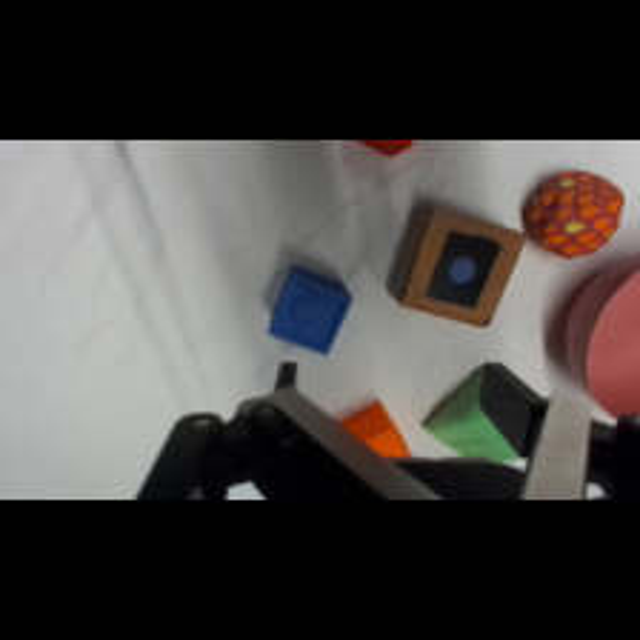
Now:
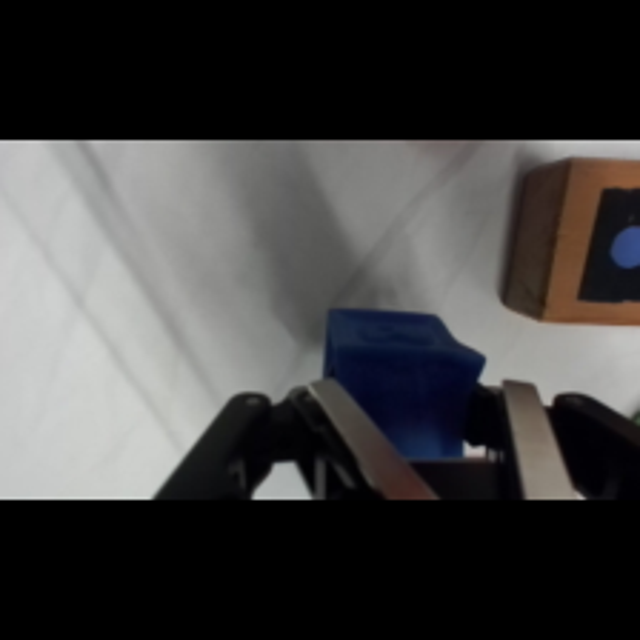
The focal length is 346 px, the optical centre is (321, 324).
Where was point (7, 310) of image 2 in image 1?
[32, 210]
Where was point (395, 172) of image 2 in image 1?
[334, 184]
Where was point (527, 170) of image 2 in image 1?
[418, 204]
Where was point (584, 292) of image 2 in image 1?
[429, 292]
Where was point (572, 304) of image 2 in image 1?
[421, 298]
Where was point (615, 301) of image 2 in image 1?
[446, 302]
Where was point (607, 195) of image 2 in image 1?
[451, 235]
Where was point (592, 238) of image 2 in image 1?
[439, 259]
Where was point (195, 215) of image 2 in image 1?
[189, 177]
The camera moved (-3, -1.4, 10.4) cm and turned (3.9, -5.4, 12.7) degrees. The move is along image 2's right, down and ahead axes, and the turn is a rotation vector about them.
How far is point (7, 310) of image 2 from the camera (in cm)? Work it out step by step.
In image 1: (32, 210)
Lens distortion: small
Without the rotation = (32, 210) rotated by (-3.9, 5.4, -12.7) degrees = (73, 299)
Shift in x = 73 - 7 = 66 px
Pixels from centre = 73 - 321 = -248 px
Depth = (focal length * move right - pixels from centre * move ahead) / shift = (346 * (-3) - (-248) * 10.4) / 66 = (-1038 - (-2579.2)) / 66 = 1541.2 / 66 = 23.4 cm
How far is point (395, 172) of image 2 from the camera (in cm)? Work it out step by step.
In image 1: (334, 184)
Lens distortion: small
Without the rotation = (334, 184) rotated by (-3.9, 5.4, -12.7) degrees = (338, 207)
Shift in x = 338 - 395 = -57 px
Pixels from centre = 338 - 321 = 17 px
Depth = (focal length * move right - pixels from centre * move ahead) / shift = (346 * (-3) - 17 * 10.4) / (-57) = (-1038 - 176.8) / (-57) = -1214.8 / (-57) = 21.3 cm
